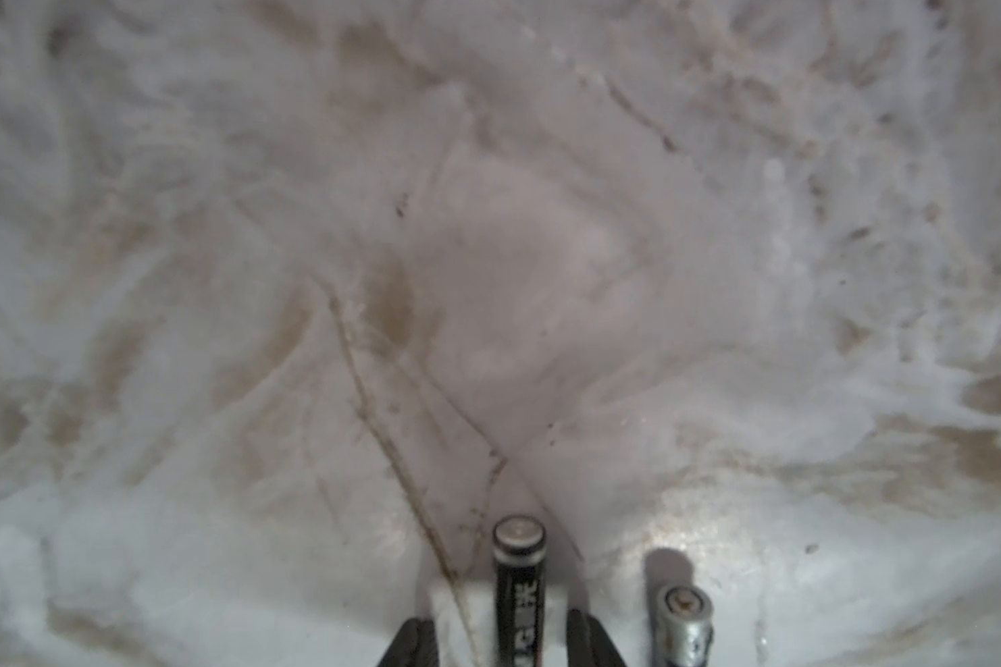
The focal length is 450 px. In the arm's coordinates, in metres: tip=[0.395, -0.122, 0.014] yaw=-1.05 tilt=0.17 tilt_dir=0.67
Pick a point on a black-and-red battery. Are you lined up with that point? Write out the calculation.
Black-and-red battery: pixel (515, 613)
Spot straight below the gripper: (504, 640)
Error right in the picture: about 0.002 m
Error up in the picture: about 0.014 m
Picture right, in the arm's axes = (cos(yaw), sin(yaw)) = (cos(-1.05), sin(-1.05)) = (0.498, -0.867)
Picture up, in the arm's axes = (-sin(yaw), cos(yaw)) = (0.867, 0.498)
Move = error right * picture right + error up * picture up = 0.002 * (0.498, -0.867) + 0.014 * (0.867, 0.498) = (0.013, 0.005) m
Goal = tip + move = (0.395, -0.122) + (0.013, 0.005) = (0.408, -0.117) m
Length of the move = sqrt(0.013^2 + 0.005^2) = 0.014 m
Lined up (within 0.02 m)? 0.014 < 0.02, so yes
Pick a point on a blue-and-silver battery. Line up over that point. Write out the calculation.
Blue-and-silver battery: pixel (682, 657)
Spot straight below the gripper: (504, 640)
Error right in the picture: about 0.035 m
Error up in the picture: about 0.003 m
Picture right, in the arm's axes = (cos(yaw), sin(yaw)) = (cos(-1.05), sin(-1.05)) = (0.498, -0.867)
Picture up, in the arm's axes = (-sin(yaw), cos(yaw)) = (0.867, 0.498)
Move = error right * picture right + error up * picture up = 0.035 * (0.498, -0.867) + 0.003 * (0.867, 0.498) = (0.020, -0.029) m
Goal = tip + move = (0.395, -0.122) + (0.020, -0.029) = (0.415, -0.151) m
Length of the move = sqrt(0.020^2 + (-0.029)^2) = 0.035 m
Already lined up (within 0.02 m)? 0.035 >= 0.02, so no
